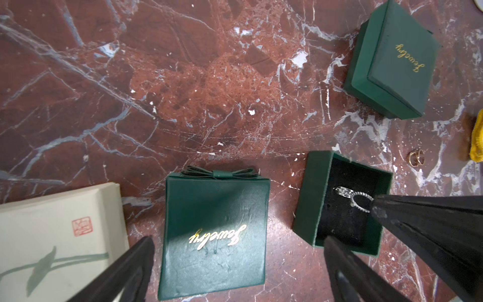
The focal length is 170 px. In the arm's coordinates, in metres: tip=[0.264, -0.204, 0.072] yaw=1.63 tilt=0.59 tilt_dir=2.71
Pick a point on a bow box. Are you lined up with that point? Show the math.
Bow box: at (217, 202)
Where the gripper would land: (224, 220)
Offset right in the image ≈ -0.006 m
Offset up in the image ≈ 0.013 m
Image right, in the arm's axes = (cos(yaw), sin(yaw)) = (cos(1.63), sin(1.63)) = (-0.059, 0.998)
Image up, in the arm's axes = (-sin(yaw), cos(yaw)) = (-0.998, -0.059)
Move = offset right · image right + offset up · image up = -0.006 · (-0.059, 0.998) + 0.013 · (-0.998, -0.059) = (-0.013, -0.007) m
New position = tip + move = (0.264, -0.204) + (-0.013, -0.007) = (0.251, -0.211) m
Length of the move = √((-0.013)² + (-0.007)²) = 0.015 m
Lined up (within 0.02 m)? 0.015 < 0.02, so yes
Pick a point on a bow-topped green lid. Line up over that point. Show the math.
Bow-topped green lid: at (193, 172)
Where the gripper would land: (224, 220)
Offset right in the image ≈ -0.024 m
Offset up in the image ≈ 0.036 m
Image right, in the arm's axes = (cos(yaw), sin(yaw)) = (cos(1.63), sin(1.63)) = (-0.059, 0.998)
Image up, in the arm's axes = (-sin(yaw), cos(yaw)) = (-0.998, -0.059)
Move = offset right · image right + offset up · image up = -0.024 · (-0.059, 0.998) + 0.036 · (-0.998, -0.059) = (-0.035, -0.026) m
New position = tip + move = (0.264, -0.204) + (-0.035, -0.026) = (0.229, -0.230) m
Length of the move = √((-0.035)² + (-0.026)²) = 0.044 m
Lined up before the move (within 0.02 m)? 0.044 ≥ 0.02, so no
